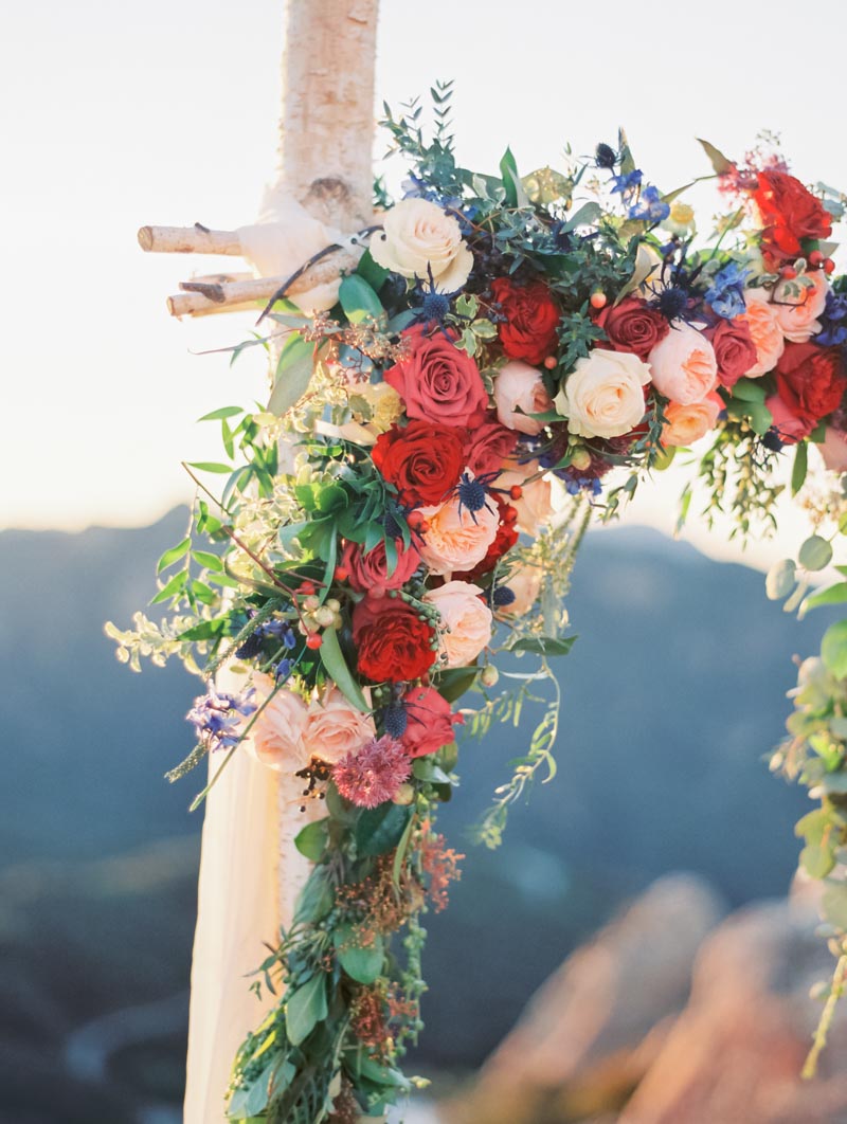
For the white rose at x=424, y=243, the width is 6.9 centimetres.
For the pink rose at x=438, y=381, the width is 7.9 centimetres.
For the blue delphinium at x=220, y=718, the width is 4.9 centimetres.
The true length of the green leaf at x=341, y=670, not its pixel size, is 6.0 centimetres.
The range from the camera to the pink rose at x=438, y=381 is 101.6 centimetres.
